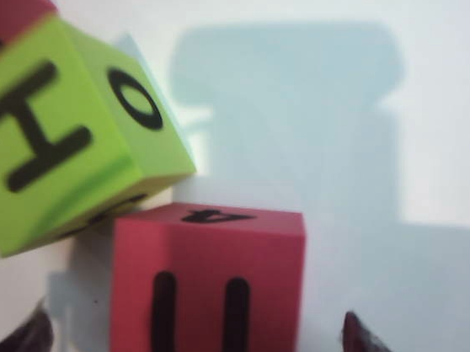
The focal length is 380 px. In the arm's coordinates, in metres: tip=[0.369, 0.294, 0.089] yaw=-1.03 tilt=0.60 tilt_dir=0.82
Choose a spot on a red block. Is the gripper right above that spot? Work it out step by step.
Red block: pixel (206, 282)
Going straight down, the gripper lands at: (196, 318)
Gap right in the image ≈ 0.002 m
Gap up in the image ≈ 0.009 m
Image right, in the arm's axes = (cos(yaw), sin(yaw)) = (cos(-1.03), sin(-1.03)) = (0.515, -0.857)
Image up, in the arm's axes = (-sin(yaw), cos(yaw)) = (0.857, 0.515)
Move = gap right × image right + gap up × image up = 0.002 × (0.515, -0.857) + 0.009 × (0.857, 0.515) = (0.009, 0.003) m
New position = tip + move = (0.369, 0.294) + (0.009, 0.003) = (0.378, 0.297) m
Distance to move = √(0.009² + 0.003²) = 0.009 m
Lined up (within 0.02 m)? 0.009 < 0.02, so yes
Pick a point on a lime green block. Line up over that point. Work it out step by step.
Lime green block: pixel (68, 136)
Going straight down, the gripper lands at: (196, 318)
Gap right in the image ≈ -0.037 m
Gap up in the image ≈ 0.045 m
Image right, in the arm's axes = (cos(yaw), sin(yaw)) = (cos(-1.03), sin(-1.03)) = (0.515, -0.857)
Image up, in the arm's axes = (-sin(yaw), cos(yaw)) = (0.857, 0.515)
Move = gap right × image right + gap up × image up = -0.037 × (0.515, -0.857) + 0.045 × (0.857, 0.515) = (0.020, 0.055) m
New position = tip + move = (0.369, 0.294) + (0.020, 0.055) = (0.389, 0.349) m
Distance to move = √(0.020² + 0.055²) = 0.059 m
Lined up before the move (within 0.02 m)? 0.059 ≥ 0.02, so no
